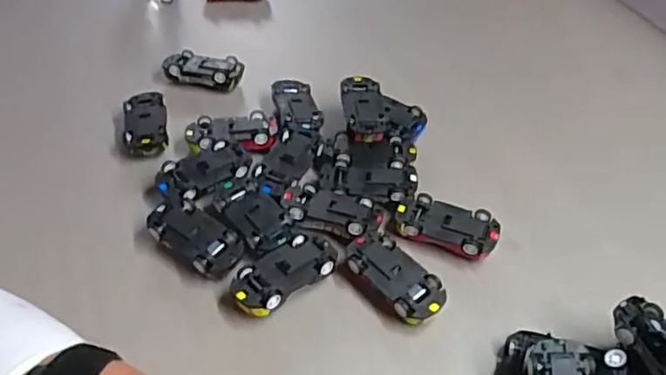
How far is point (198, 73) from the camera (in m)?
0.506
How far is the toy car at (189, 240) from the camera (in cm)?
38.7
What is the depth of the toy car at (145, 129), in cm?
46.6
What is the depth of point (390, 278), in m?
0.364
